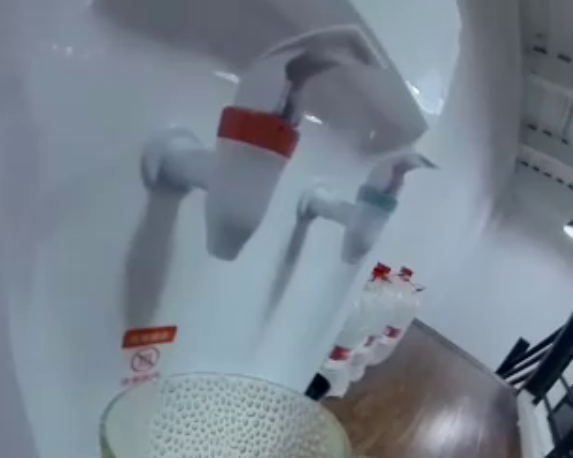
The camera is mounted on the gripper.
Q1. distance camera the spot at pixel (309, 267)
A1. 23.4cm

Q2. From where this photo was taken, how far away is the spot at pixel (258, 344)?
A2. 22.0cm

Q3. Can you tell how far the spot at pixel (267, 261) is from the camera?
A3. 19.2cm

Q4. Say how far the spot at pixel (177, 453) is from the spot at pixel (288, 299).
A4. 15.8cm

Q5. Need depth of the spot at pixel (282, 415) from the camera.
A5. 9.4cm

